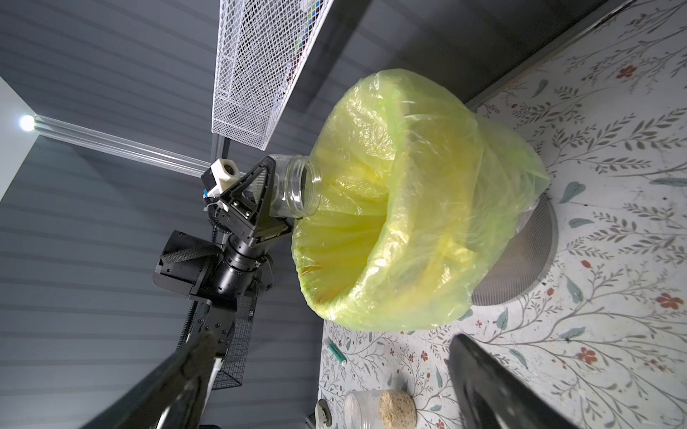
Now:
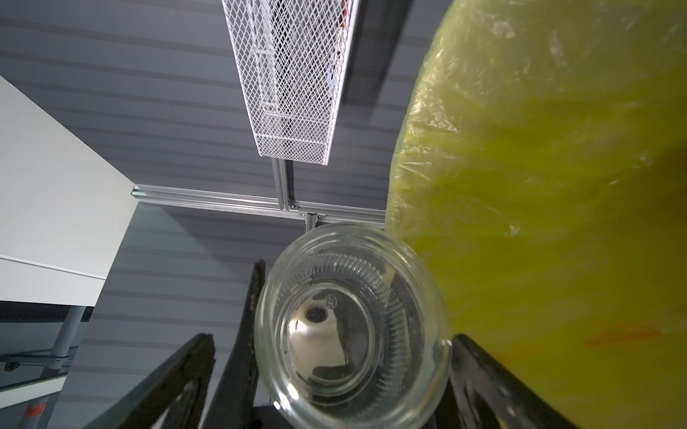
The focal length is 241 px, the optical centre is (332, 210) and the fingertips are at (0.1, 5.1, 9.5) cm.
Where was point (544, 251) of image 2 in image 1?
[368, 223]
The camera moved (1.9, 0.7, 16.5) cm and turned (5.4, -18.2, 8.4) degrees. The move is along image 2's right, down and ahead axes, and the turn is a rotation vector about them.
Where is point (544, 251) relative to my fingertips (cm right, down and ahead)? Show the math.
In image 1: (368, 223)
Lens distortion: small
Without the rotation = (368, 223) rotated by (-5.4, 18.2, -8.4) degrees = (457, 237)
Shift in x = 457 − 544 = -87 px
Pixels from centre = 457 − 332 = 125 px
Depth = (focal length × move right − pixels from centre × move ahead) / shift = (241 × 1.9 − 125 × 16.5) / (-87) = (457.9 − 2062.5) / (-87) = -1604.6 / (-87) = 18.4 cm
Right of the camera ≈ 16.2 cm
Down from the camera ≈ 2.9 cm
Offset = (right, down, depth) − fingertips = (16.2, 2.9, 18.4) − (0.1, 5.1, 9.5) = (16.1, -2.2, 8.9) cm
If I closed now, would that point be between the fingertips? no
